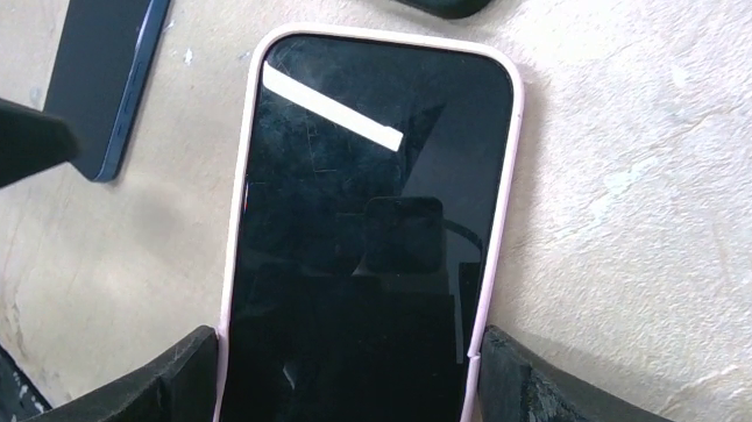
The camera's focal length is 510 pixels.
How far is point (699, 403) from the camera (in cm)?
12.2
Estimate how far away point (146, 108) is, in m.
0.244
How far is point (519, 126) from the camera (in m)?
0.134
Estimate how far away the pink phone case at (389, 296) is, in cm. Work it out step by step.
Physical size ≈ 7.4 cm
Edges: (225, 275), (488, 310)
Size in pixels = √((488 - 225)² + (310 - 275)²) = 265 px
Depth = focal length × physical size / size in pixels = 510 × 7.4 / 265 = 14.2 cm
